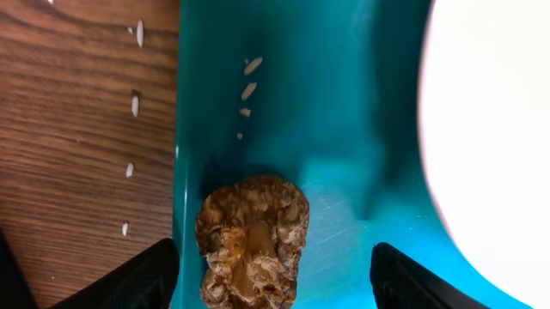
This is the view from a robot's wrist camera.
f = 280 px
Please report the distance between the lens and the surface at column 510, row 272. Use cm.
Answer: 8.9
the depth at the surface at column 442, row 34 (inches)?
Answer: 2.8
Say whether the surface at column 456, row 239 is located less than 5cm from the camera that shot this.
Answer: no
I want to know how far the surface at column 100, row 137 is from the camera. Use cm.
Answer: 10.4
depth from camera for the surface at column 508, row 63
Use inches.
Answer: 3.1
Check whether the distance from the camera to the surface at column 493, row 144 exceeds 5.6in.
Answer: no
